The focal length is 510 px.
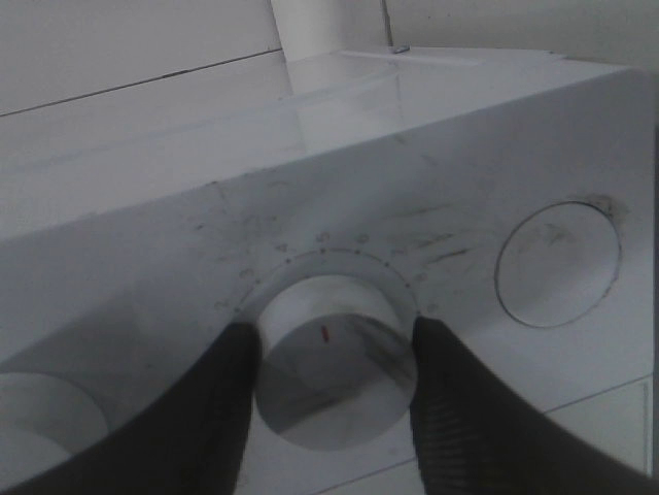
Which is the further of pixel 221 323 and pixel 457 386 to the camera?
pixel 221 323

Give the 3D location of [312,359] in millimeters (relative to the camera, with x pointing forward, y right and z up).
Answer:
(107, -4, -27)

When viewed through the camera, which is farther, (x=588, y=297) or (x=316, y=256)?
(x=588, y=297)

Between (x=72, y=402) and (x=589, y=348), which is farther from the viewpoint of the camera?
(x=589, y=348)

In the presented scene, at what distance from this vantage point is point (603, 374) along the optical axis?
15.0 cm

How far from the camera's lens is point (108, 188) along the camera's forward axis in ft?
0.41

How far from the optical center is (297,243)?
11.7 cm

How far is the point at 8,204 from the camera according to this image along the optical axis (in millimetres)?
131

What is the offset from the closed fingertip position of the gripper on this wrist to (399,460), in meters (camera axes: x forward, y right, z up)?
(0.024, 0.019, -0.034)

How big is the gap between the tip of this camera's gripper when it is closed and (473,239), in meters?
0.04

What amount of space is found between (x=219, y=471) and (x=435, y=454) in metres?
0.04

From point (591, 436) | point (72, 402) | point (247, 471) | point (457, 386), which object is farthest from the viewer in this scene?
point (591, 436)

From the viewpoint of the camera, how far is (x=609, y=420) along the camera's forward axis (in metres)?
0.16

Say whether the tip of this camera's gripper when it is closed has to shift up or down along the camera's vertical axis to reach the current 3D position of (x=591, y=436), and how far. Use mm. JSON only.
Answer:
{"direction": "down", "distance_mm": 32}

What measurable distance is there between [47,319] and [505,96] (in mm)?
115

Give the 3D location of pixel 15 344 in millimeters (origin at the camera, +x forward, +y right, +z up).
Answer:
(112, -67, -25)

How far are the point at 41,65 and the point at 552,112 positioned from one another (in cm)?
83.0

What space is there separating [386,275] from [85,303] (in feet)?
0.22

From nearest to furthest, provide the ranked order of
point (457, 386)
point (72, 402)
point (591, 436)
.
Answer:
point (457, 386)
point (72, 402)
point (591, 436)

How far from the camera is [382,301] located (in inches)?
4.60

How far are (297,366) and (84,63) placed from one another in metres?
0.81

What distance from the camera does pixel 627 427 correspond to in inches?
6.31

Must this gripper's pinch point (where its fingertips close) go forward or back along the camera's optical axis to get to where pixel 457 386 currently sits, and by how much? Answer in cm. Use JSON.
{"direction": "back", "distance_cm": 3.2}

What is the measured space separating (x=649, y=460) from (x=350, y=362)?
0.411 ft

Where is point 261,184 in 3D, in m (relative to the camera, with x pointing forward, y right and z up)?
(0.111, -0.015, 0.009)

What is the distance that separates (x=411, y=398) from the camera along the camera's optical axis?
114 mm

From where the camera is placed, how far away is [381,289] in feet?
0.41
